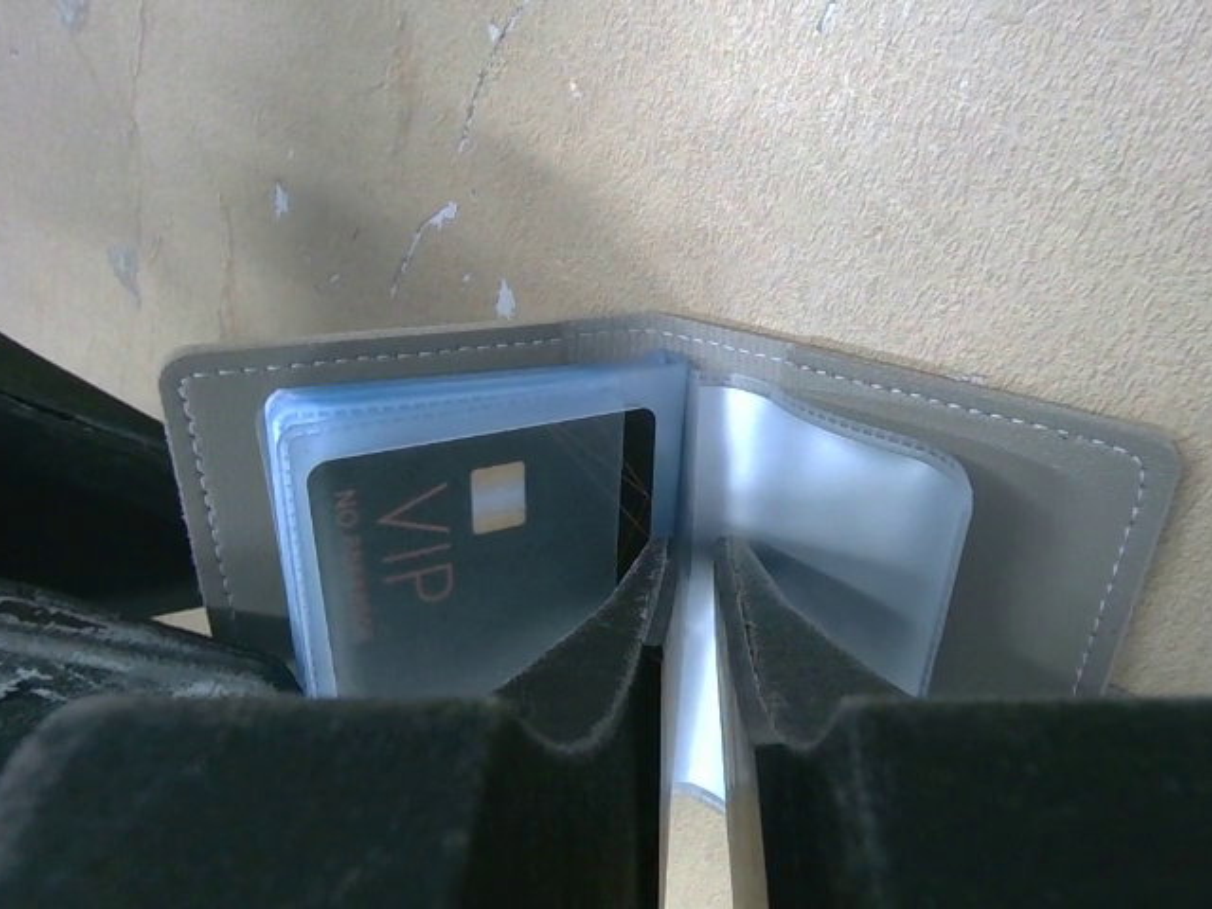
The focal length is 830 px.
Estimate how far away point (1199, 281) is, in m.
0.10
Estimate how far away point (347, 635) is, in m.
0.12
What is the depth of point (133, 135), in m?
0.21
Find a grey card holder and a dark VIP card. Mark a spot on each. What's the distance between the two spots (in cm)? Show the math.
Grey card holder: pixel (1065, 474), depth ≈ 11.7 cm
Dark VIP card: pixel (485, 529), depth ≈ 12.8 cm
Difference in the image plane ≈ 8.6 cm
Depth difference = 12.8 − 11.7 = 1.1 cm
Distance = √(difference in the image plane² + depth difference²) = √(8.6² + 1.1²) = 8.7 cm
